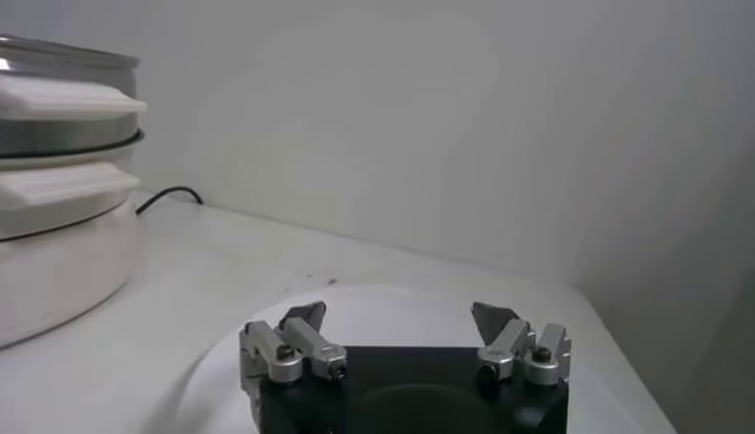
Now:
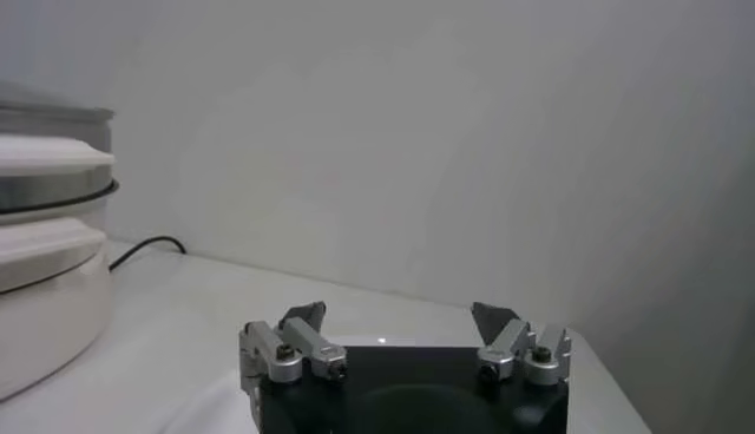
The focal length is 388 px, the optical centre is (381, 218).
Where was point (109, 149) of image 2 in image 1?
[136, 97]
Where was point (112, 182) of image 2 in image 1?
[138, 130]
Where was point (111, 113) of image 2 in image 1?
[136, 61]
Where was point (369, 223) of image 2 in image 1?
[383, 181]
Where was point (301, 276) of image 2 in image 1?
[314, 230]
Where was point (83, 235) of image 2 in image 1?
[118, 179]
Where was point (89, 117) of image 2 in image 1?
[117, 63]
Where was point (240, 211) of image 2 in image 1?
[255, 165]
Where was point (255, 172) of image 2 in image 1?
[271, 126]
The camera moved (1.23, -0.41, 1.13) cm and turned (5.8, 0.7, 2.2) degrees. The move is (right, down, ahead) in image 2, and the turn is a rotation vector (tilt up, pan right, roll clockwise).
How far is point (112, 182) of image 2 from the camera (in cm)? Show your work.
In image 1: (138, 130)
Lens distortion: small
Without the rotation = (138, 130) rotated by (-5.8, -0.7, -2.2) degrees = (133, 179)
Parallax in x = 133 - 112 = 21 px
Pixels from centre = 133 - 381 = -248 px
Depth = (focal length × move right - pixels from centre × move ahead) / parallax = (388 × 1.23 - (-248) × 1.13) / 21 = (477.24 - (-280.24)) / 21 = 757.48 / 21 = 36.1 cm
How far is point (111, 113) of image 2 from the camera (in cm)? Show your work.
In image 1: (136, 61)
Lens distortion: small
Without the rotation = (136, 61) rotated by (-5.8, -0.7, -2.2) degrees = (133, 113)
Parallax in x = 133 - 111 = 22 px
Pixels from centre = 133 - 381 = -248 px
Depth = (focal length × move right - pixels from centre × move ahead) / parallax = (388 × 1.23 - (-248) × 1.13) / 22 = (477.24 - (-280.24)) / 22 = 757.48 / 22 = 34.4 cm
